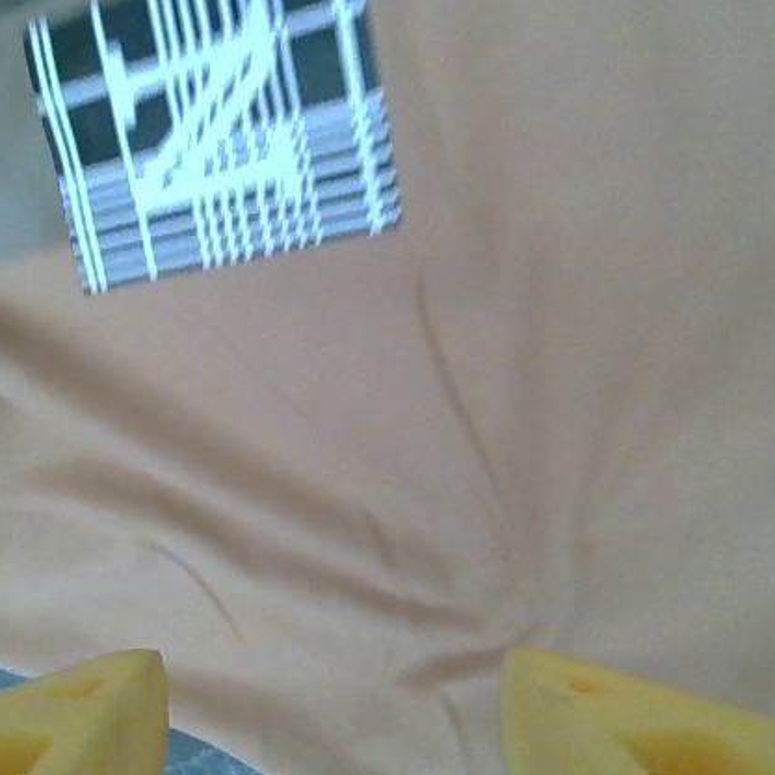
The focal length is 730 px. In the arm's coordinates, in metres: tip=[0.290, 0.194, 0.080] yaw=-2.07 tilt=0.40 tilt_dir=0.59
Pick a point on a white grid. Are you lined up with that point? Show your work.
White grid: pixel (236, 186)
Going straight down, the gripper lands at: (439, 499)
Gap right in the picture ~ -0.043 m
Gap up in the picture ~ 0.063 m
Picture right, in the arm's axes = (cos(yaw), sin(yaw)) = (cos(-2.07), sin(-2.07)) = (-0.479, -0.878)
Picture up, in the arm's axes = (-sin(yaw), cos(yaw)) = (0.878, -0.479)
Move = gap right * picture right + gap up * picture up = -0.043 * (-0.479, -0.878) + 0.063 * (0.878, -0.479) = (0.076, 0.008) m
Goal = tip + move = (0.290, 0.194) + (0.076, 0.008) = (0.366, 0.202) m
Length of the move = sqrt(0.076**2 + 0.008**2) = 0.076 m
Lined up (within 0.02 m)? 0.076 >= 0.02, so no
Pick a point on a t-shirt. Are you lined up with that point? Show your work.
T-shirt: pixel (588, 409)
Going straight down, the gripper lands at: (439, 499)
Gap right in the picture ~ 0.028 m
Gap up in the picture ~ 0.022 m
Picture right, in the arm's axes = (cos(yaw), sin(yaw)) = (cos(-2.07), sin(-2.07)) = (-0.479, -0.878)
Picture up, in the arm's axes = (-sin(yaw), cos(yaw)) = (0.878, -0.479)
Move = gap right * picture right + gap up * picture up = 0.028 * (-0.479, -0.878) + 0.022 * (0.878, -0.479) = (0.006, -0.035) m
Goal = tip + move = (0.290, 0.194) + (0.006, -0.035) = (0.296, 0.159) m
Length of the move = sqrt(0.006**2 + (-0.035)**2) = 0.036 m
Lined up (within 0.02 m)? 0.036 >= 0.02, so no
